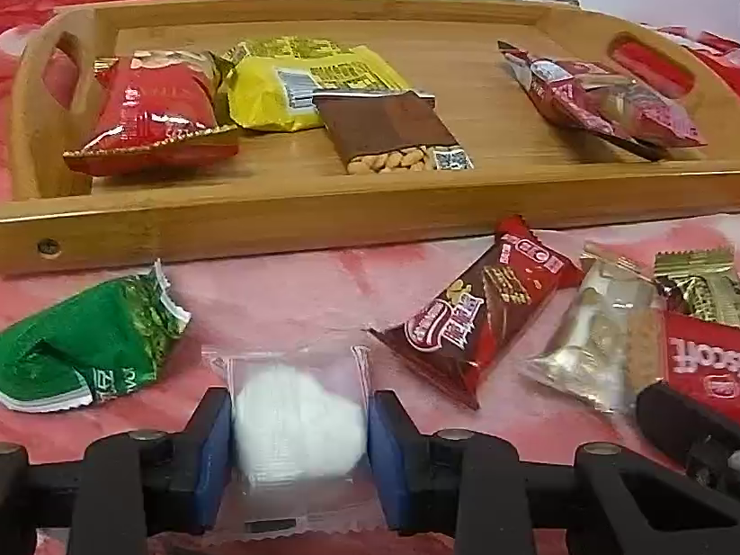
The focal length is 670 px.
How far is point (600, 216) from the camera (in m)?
0.251
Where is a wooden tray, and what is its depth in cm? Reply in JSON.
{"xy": [281, 197], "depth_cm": 21.8}
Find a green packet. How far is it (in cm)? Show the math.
Position in the image: (102, 343)
Endpoints: (58, 303), (104, 400)
Size in pixels = √((104 - 58)² + (400 - 303)²) = 107 px
Physical size ≈ 3.0 cm
Distance from the camera = focal length · physical size / size in pixels = 670 · 3.0 / 107 = 18.8 cm
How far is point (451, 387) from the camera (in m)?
0.181
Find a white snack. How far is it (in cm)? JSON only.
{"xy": [297, 428], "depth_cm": 13.4}
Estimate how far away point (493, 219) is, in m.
0.241
